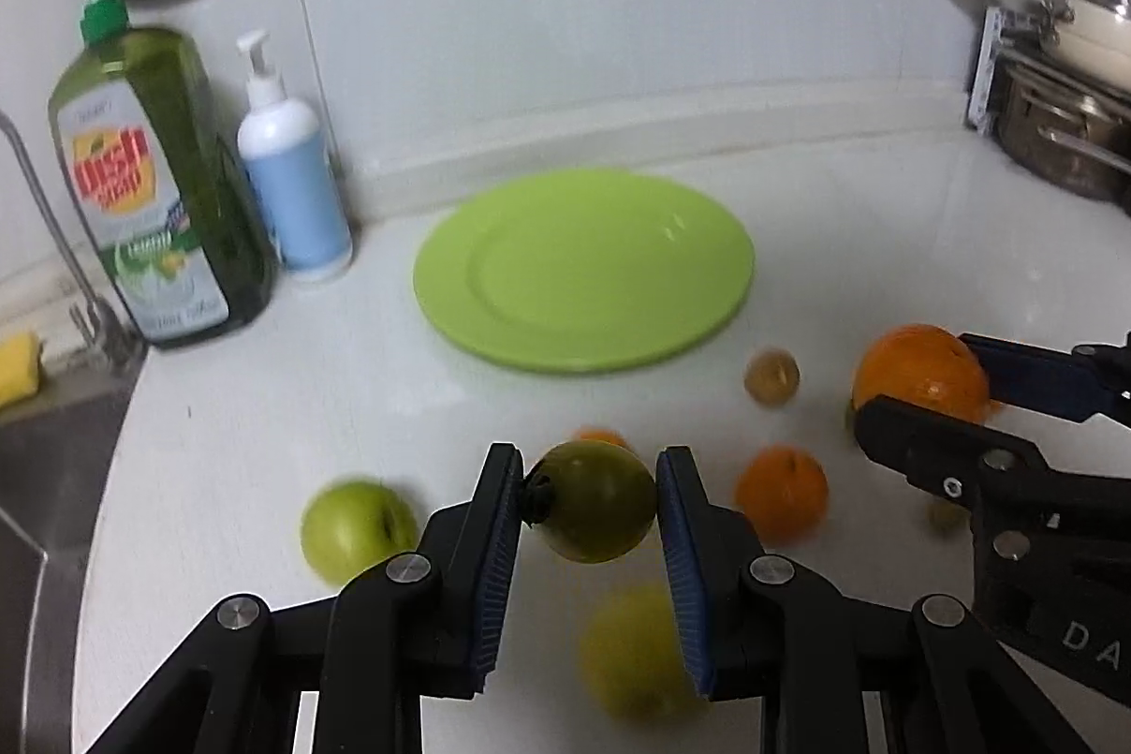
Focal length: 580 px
Input: Numbering the items starting from the image's left edge, which gets number 1, the white pump bottle located at 292,177 or the large yellow-green fruit located at 634,650?
A. the large yellow-green fruit
B. the white pump bottle
Output: B
Input: If you trim the photo inward from its left edge, which gets cut off first, the dish soap bottle located at 147,186 or the green apple located at 358,528?
A. the dish soap bottle
B. the green apple
Output: A
Input: A person facing the same way as the camera: which side of the small green fruit located at 596,500 is the white pump bottle located at 292,177 on for them, left or right?
A. left
B. right
Output: A
Input: If the small brown fruit located at 771,376 were pushed directly toward the centre of the photo, which way would it move in the image, right or left?
A. right
B. left
Output: B
Input: Which way should the camera turn, left or right, for the green apple located at 358,528 to still be visible after whatever is at the centre of the current view has left the frame?
A. right
B. left
Output: B
